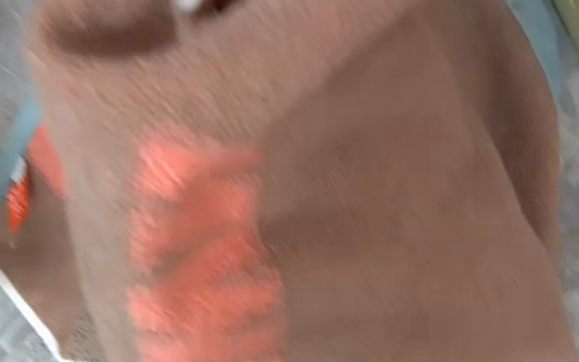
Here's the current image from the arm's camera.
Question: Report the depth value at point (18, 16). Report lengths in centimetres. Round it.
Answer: 32 centimetres

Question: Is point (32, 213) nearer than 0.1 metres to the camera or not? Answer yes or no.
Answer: no

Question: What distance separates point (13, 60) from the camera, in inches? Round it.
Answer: 12 inches

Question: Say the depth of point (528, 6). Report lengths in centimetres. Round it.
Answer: 24 centimetres

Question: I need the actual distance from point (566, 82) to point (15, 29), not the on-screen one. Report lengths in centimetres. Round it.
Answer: 32 centimetres

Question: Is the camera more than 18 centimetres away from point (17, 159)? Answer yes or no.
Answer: yes

